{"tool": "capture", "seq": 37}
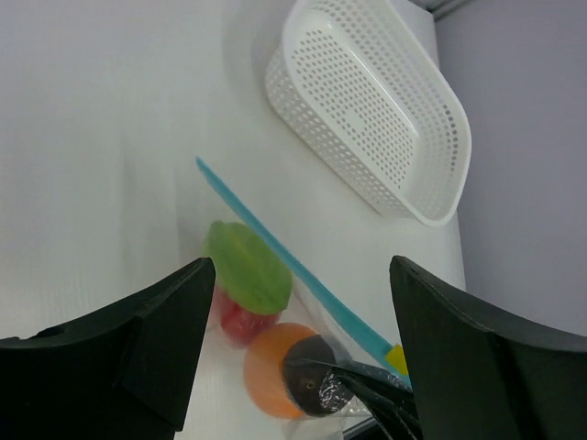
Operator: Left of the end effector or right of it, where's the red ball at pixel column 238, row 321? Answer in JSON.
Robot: {"answer": "left"}
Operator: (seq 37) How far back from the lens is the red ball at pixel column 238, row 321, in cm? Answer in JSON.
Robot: {"answer_cm": 30.0}
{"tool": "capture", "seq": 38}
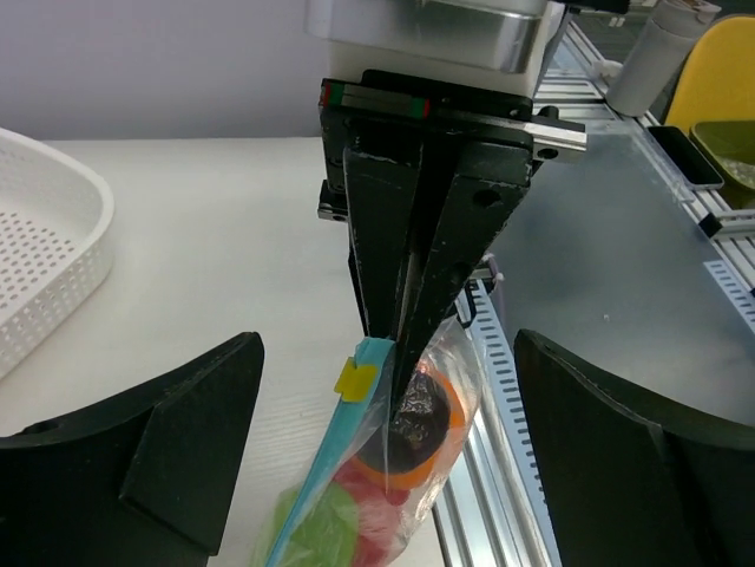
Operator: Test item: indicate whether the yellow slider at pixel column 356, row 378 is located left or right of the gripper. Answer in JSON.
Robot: {"answer": "left"}
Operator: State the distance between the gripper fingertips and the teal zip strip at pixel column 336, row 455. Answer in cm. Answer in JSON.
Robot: {"answer_cm": 5.0}
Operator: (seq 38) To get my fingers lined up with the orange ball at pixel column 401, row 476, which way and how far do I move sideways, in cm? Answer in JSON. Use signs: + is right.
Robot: {"right_cm": 0.7}
